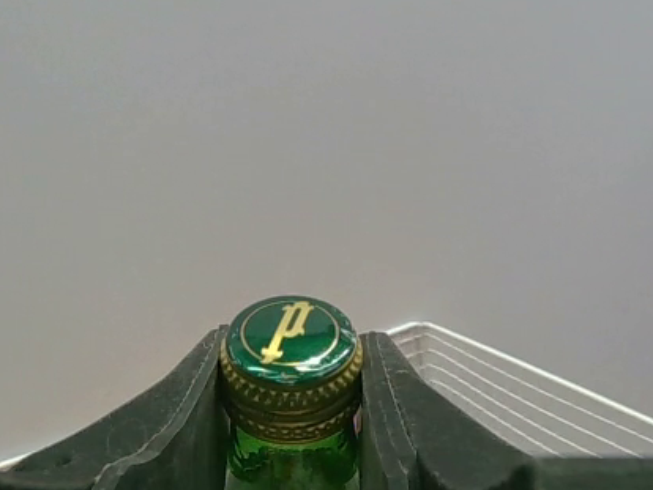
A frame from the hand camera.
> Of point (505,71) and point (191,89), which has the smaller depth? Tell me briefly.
Point (191,89), I think.
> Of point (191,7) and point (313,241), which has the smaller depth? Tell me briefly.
Point (191,7), I think.
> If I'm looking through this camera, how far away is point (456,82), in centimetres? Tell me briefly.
About 40.5 cm from the camera.
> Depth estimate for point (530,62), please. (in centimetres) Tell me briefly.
Roughly 42.7 cm.
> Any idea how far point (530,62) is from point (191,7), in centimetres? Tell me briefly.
~23.4 cm
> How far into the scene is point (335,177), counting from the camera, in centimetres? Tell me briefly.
It's roughly 38.5 cm from the lens.
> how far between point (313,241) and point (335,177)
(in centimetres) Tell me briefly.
4.2 cm or so.
